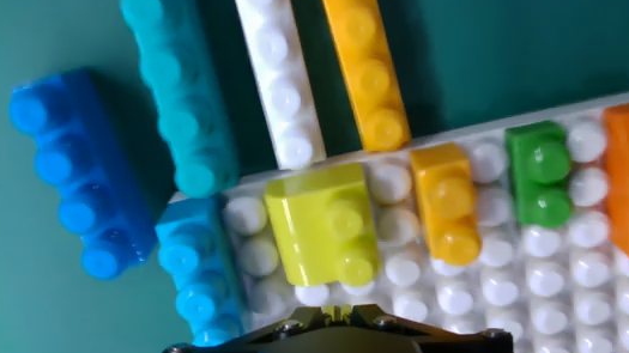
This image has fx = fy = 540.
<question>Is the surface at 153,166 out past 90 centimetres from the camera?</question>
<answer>no</answer>
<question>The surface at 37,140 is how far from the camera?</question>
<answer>The depth of the surface at 37,140 is 32.0 centimetres.</answer>
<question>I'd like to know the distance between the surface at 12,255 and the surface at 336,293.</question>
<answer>Measured point to point, the surface at 12,255 and the surface at 336,293 are 23.2 centimetres apart.</answer>
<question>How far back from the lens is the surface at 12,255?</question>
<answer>The distance from the camera to the surface at 12,255 is 39.9 centimetres.</answer>
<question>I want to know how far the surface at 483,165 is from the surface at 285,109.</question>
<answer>The surface at 285,109 lies at a distance from the surface at 483,165 of about 13.1 centimetres.</answer>
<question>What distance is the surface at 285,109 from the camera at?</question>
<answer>In camera coordinates, the surface at 285,109 has a depth of 32.9 centimetres.</answer>
